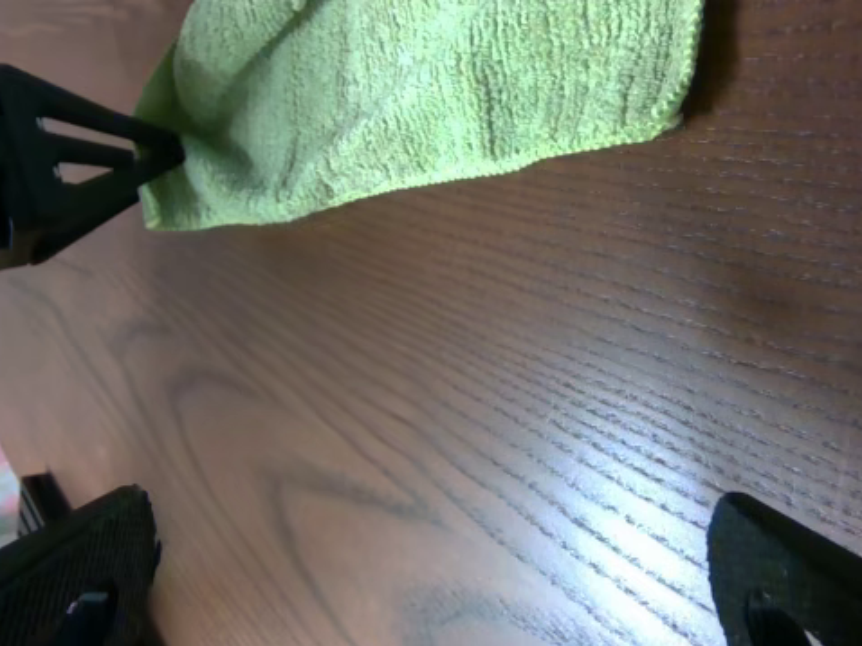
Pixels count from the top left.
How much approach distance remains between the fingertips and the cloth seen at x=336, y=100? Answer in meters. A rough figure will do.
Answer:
0.17 meters along the approach axis.
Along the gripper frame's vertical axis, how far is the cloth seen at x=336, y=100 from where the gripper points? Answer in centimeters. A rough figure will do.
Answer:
You'd move 6 centimeters up.
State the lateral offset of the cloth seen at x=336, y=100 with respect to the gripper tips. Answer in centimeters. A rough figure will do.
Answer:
About 4 centimeters to the left, I think.
